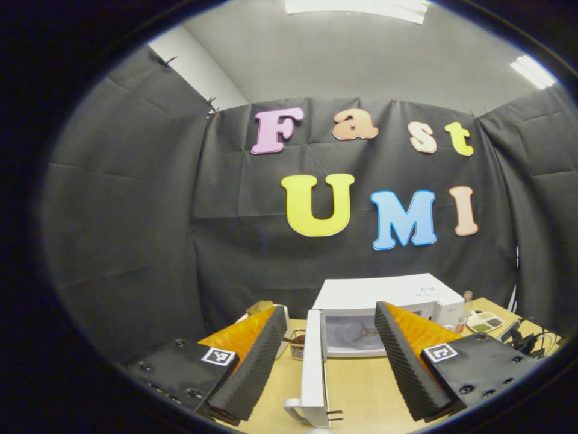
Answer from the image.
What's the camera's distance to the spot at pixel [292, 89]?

Approx. 2251 mm

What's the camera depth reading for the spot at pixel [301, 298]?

Approx. 831 mm

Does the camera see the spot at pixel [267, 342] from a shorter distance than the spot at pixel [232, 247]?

Yes

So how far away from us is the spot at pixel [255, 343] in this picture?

Approx. 87 mm

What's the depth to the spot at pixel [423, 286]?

Approx. 472 mm

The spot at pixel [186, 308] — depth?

Approx. 749 mm

